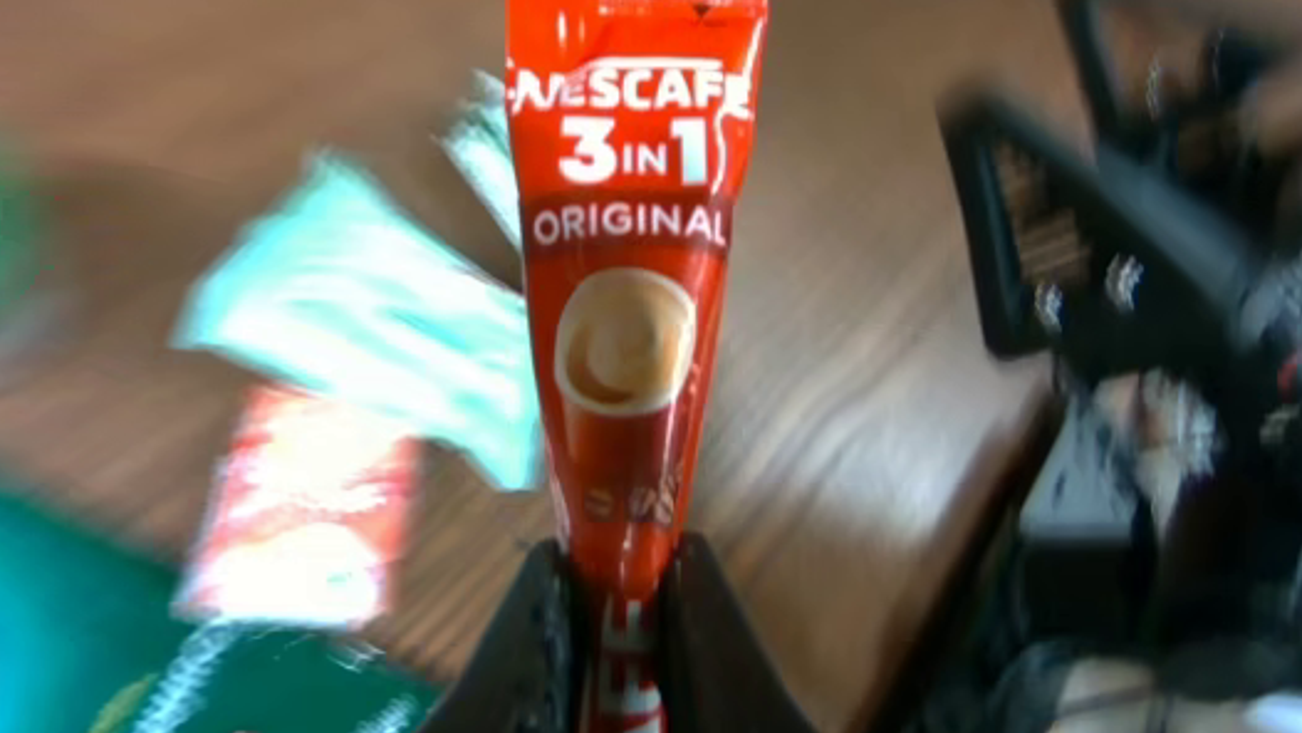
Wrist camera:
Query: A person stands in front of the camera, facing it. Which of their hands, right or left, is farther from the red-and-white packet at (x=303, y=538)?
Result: left
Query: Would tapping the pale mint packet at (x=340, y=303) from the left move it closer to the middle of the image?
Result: yes
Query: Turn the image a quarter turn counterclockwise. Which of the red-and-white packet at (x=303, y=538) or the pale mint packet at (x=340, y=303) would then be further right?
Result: the red-and-white packet
